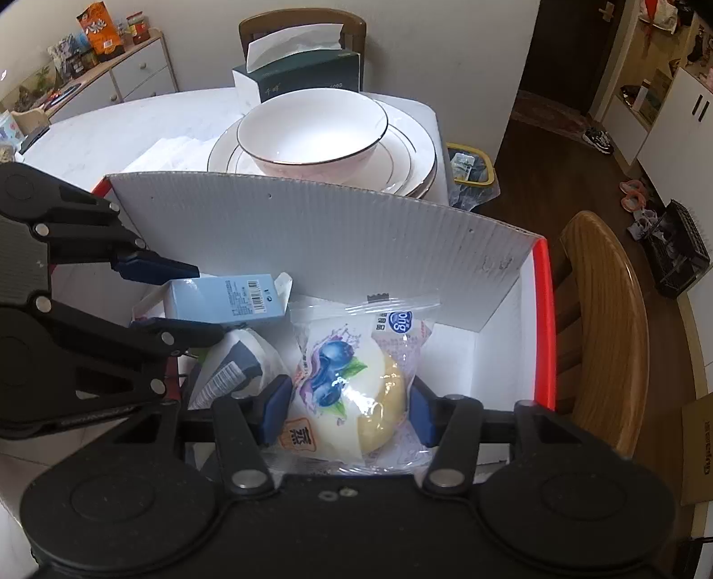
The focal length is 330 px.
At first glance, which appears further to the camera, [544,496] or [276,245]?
[276,245]

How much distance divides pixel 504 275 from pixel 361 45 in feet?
3.024

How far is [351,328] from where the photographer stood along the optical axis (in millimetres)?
140

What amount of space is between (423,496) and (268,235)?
17.6 cm

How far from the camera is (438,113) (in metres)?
1.049

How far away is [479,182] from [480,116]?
25.4 cm

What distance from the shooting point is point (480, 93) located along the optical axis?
0.939 meters

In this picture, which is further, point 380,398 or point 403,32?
point 403,32

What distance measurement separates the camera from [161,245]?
234 millimetres

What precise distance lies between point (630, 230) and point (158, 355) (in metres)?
2.005

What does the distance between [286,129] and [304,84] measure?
0.144 metres

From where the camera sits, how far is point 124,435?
2.43 inches

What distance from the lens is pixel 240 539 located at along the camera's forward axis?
38 millimetres

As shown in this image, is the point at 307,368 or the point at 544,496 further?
the point at 307,368

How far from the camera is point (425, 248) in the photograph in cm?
17.6

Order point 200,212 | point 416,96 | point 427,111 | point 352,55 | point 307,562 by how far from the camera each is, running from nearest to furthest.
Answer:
point 307,562 → point 200,212 → point 352,55 → point 427,111 → point 416,96

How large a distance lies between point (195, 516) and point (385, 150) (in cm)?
29.1

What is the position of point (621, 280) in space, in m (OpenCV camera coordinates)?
(0.241, -0.012, 0.233)

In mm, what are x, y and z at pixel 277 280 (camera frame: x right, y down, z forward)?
(-56, -7, 232)

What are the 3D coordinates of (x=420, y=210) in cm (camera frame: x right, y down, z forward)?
(3.1, -3.8, 15.6)

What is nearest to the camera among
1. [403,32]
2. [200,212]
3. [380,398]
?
[380,398]

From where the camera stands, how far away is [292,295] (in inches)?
9.64

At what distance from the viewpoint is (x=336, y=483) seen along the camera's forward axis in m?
0.053
